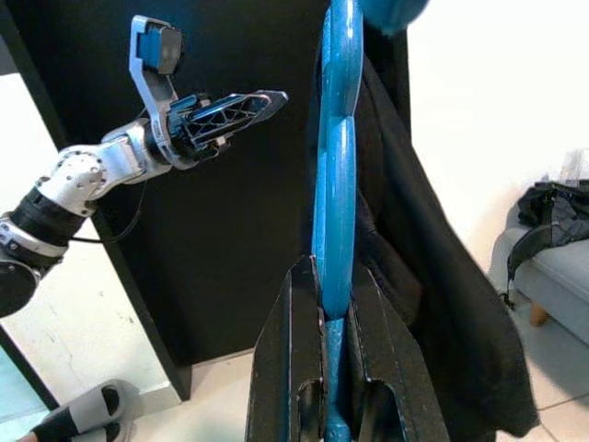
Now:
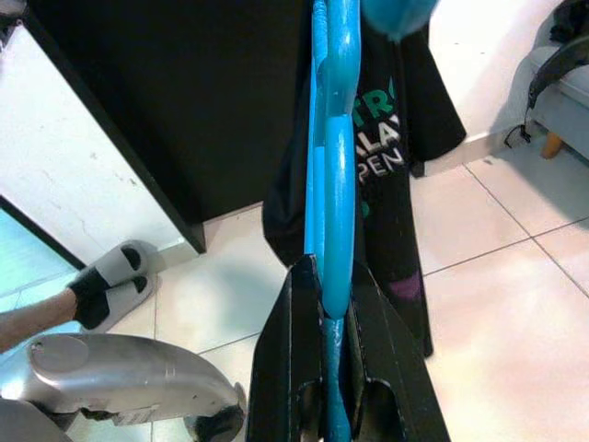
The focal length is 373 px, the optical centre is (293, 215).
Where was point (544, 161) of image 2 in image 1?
[533, 329]
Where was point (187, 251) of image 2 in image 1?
[170, 397]
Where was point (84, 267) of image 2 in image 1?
[56, 407]
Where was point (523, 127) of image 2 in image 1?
[506, 296]
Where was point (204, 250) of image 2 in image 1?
[188, 398]
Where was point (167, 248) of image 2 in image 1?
[149, 391]
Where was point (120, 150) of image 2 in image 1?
[126, 289]
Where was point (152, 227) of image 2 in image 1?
[139, 368]
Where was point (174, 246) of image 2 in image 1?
[157, 390]
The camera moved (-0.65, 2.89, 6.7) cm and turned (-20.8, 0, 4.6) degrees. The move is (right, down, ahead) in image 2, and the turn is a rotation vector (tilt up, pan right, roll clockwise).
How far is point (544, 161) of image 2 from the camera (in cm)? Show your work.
In image 1: (533, 329)
Lens distortion: small
Without the rotation = (533, 329) rotated by (20.8, 0, -4.6) degrees = (528, 172)
Shift in x = 528 - 544 = -16 px
Pixels from centre = 528 - 293 = 235 px
Depth = (focal length × move right - pixels from centre × move ahead) / shift = (373 × (-0.65) - 235 × 6.7) / (-16) = (-242.45 - 1574.5) / (-16) = -1816.95 / (-16) = 113.6 cm
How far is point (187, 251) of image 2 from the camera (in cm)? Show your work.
In image 1: (170, 397)
Lens distortion: small
Without the rotation = (170, 397) rotated by (20.8, 0, -4.6) degrees = (191, 257)
Shift in y = 257 - 251 = 6 px, too small to triangulate
Estimated depth ≈ 124.6 cm
